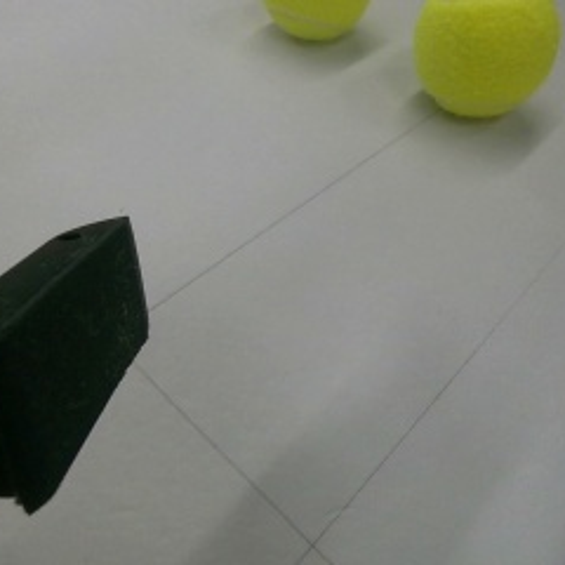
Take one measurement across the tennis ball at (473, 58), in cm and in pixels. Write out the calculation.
Physical size ≈ 6.1 cm
Edges: (415, 58), (554, 58)
Size in the image = 554 − 415 = 139 px
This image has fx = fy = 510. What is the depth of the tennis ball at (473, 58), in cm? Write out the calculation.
Distance from the camera = focal length × physical size ÷ size in the image = 510 × 6.1 ÷ 139 = 22.4 cm
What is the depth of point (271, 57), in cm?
28.8
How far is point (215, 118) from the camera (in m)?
0.246
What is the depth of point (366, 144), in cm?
24.1
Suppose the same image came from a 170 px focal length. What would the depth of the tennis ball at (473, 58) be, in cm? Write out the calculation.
Distance from the camera = focal length × physical size ÷ size in the image = 170 × 6.1 ÷ 139 = 7.5 cm
